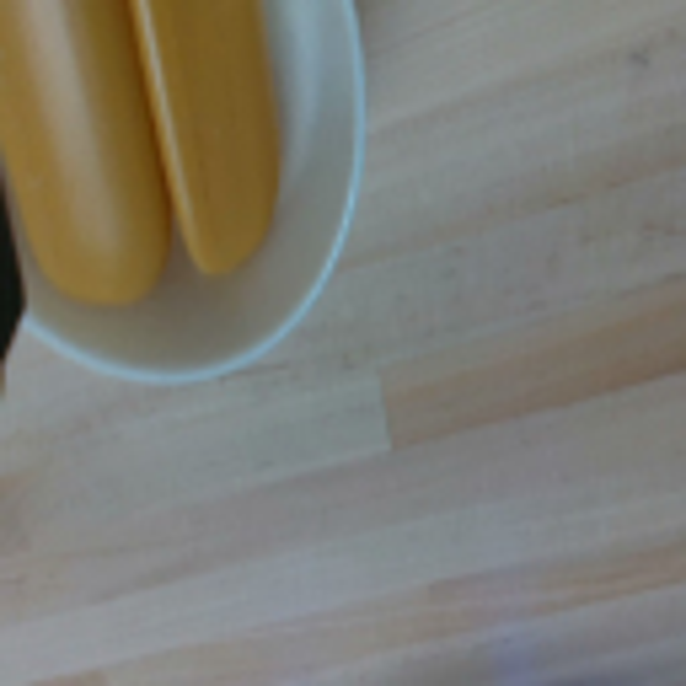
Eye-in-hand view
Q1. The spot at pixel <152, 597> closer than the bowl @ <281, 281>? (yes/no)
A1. no

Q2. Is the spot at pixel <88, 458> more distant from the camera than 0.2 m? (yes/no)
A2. yes

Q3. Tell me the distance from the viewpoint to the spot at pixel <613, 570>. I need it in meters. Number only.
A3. 0.329

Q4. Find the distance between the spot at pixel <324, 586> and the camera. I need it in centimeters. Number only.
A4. 32.9

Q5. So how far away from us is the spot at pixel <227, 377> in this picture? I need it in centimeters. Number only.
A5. 26.6

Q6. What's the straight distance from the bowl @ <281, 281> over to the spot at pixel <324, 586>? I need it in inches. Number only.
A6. 6.7

